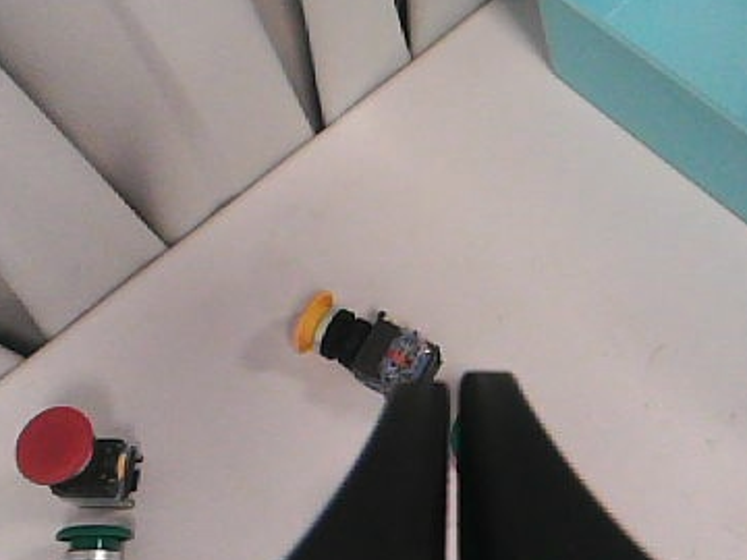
Does the width of the red button @ (57, 440) exceed 6.5 cm?
[1] Yes
[2] No
2
Is it left or right that the red button @ (57, 440) needs to move in order to be horizontally centred in the image?
[1] left
[2] right
2
